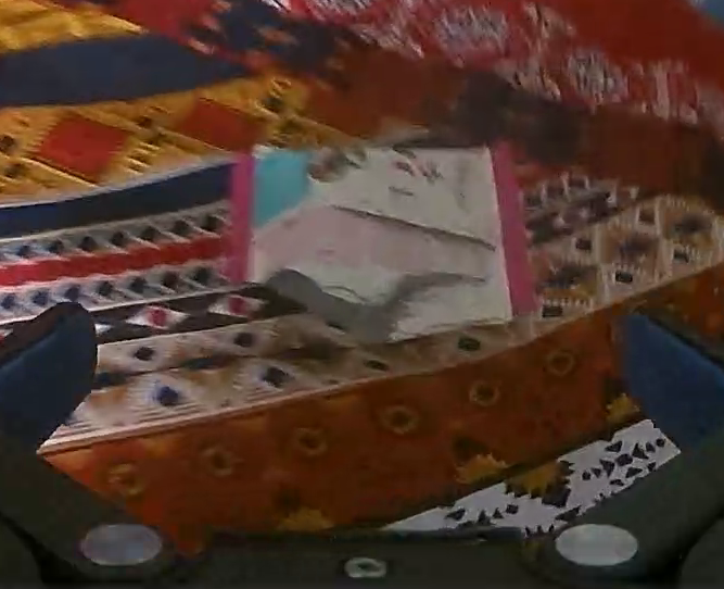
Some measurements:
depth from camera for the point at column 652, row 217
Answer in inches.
Around 9.9 in.

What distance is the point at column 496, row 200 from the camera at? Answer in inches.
Around 8.7 in.

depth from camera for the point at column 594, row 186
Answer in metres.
Around 0.255 m.

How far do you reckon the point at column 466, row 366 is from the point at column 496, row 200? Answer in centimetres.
Around 4.7 cm.

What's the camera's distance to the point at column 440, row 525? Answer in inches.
Around 7.6 in.

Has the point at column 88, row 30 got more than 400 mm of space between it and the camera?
No.

